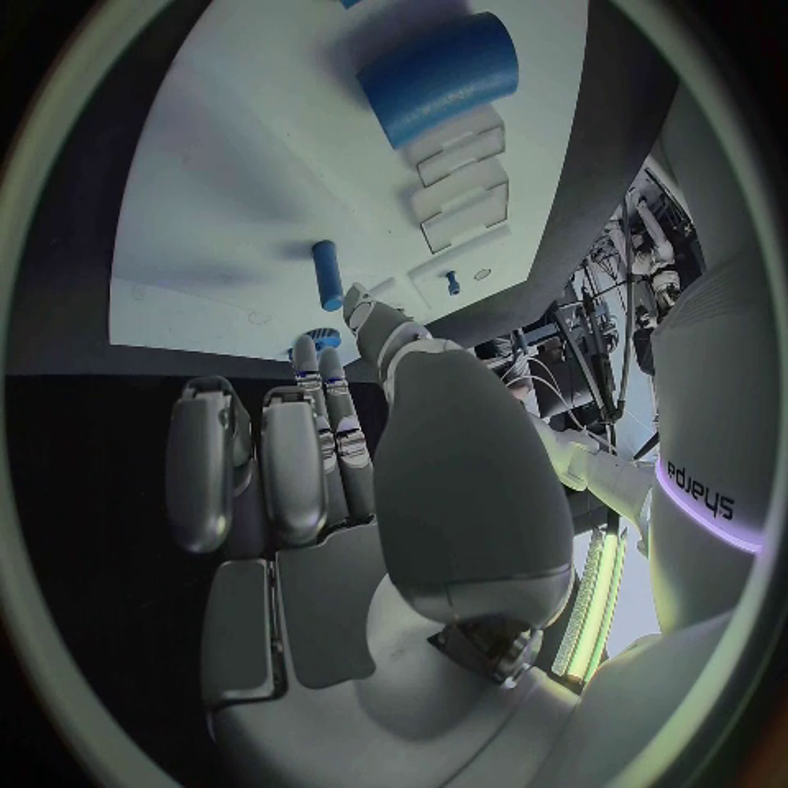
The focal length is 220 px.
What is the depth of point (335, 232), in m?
0.144
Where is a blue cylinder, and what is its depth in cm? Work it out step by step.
Location: (329, 283)
Edge pixels: (322, 242), (333, 308)
Apparent span = sqrt((333 - 322)^2 + (308 - 242)^2) = 67 px
True span ≈ 4.1 cm
Depth = focal length * true span / apparent span = 220 * 4.1 / 67 = 13.5 cm
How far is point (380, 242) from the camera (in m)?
0.168
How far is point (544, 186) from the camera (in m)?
0.132
